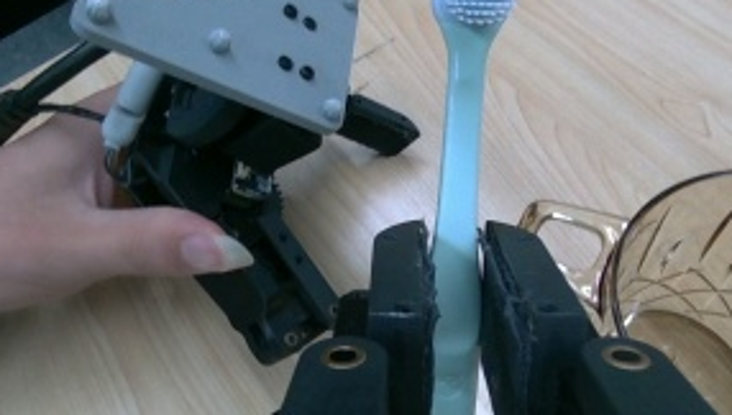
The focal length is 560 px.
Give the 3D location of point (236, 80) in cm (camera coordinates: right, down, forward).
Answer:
(-3.3, -3.3, 14.9)

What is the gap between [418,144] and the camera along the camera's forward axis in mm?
301

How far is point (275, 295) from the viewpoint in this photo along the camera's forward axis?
19.7cm

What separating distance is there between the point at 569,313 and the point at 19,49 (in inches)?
59.90

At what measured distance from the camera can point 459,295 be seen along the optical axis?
97mm

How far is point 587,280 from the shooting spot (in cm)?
24.4

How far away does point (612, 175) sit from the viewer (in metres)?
0.266

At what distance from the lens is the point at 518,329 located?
0.076 meters

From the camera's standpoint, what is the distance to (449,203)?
10.1cm

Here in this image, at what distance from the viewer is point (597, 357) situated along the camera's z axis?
6.7 cm

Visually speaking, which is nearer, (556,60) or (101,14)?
(101,14)

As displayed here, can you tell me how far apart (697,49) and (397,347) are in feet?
0.984

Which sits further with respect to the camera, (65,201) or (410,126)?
(410,126)

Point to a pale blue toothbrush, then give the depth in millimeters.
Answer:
[456,167], 103 millimeters

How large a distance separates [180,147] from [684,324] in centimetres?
20.7

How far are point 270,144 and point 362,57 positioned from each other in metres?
0.175

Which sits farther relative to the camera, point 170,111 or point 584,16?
point 584,16

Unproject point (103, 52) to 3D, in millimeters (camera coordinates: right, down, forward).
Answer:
(-83, -49, 185)
